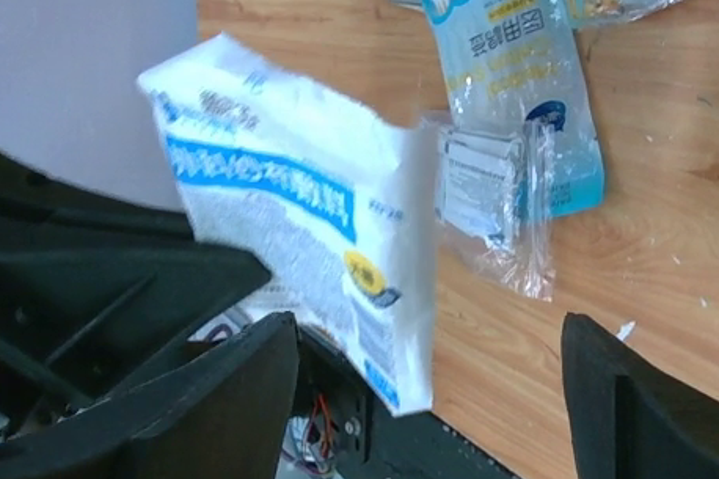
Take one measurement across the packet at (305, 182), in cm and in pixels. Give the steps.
Real span ≈ 9.0 cm
Edge pixels: (169, 60), (436, 299)
Apparent span = √((436 − 169)² + (299 − 60)²) = 358 px
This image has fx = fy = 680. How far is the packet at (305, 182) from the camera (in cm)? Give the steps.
Depth = focal length × real span / apparent span = 680 × 9.0 / 358 = 17.1 cm
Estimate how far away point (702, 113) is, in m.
0.27
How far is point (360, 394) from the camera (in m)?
0.52
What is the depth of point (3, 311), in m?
0.21
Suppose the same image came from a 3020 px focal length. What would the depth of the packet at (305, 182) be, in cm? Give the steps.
Depth = focal length × real span / apparent span = 3020 × 9.0 / 358 = 75.9 cm
